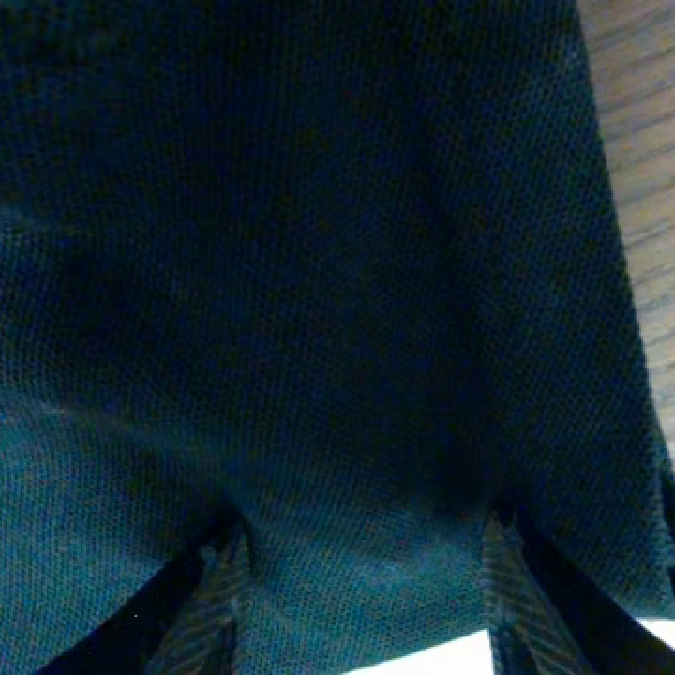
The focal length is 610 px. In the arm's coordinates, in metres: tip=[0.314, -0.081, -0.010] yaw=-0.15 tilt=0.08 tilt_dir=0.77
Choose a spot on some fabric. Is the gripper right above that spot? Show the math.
Fabric: pixel (197, 280)
Spot straight below the gripper: (358, 558)
Error right in the picture ~ -0.020 m
Error up in the picture ~ 0.046 m
Picture right, in the arm's axes = (cos(yaw), sin(yaw)) = (cos(-0.15), sin(-0.15)) = (0.989, -0.149)
Picture up, in the arm's axes = (-sin(yaw), cos(yaw)) = (0.149, 0.989)
Move = error right * picture right + error up * picture up = -0.020 * (0.989, -0.149) + 0.046 * (0.149, 0.989) = (-0.013, 0.048) m
Target = tip + move = (0.314, -0.081) + (-0.013, 0.048) = (0.301, -0.033) m
Distance to move = sqrt((-0.013)**2 + 0.048**2) = 0.050 m
Lined up (within 0.02 m)? 0.050 >= 0.02, so no
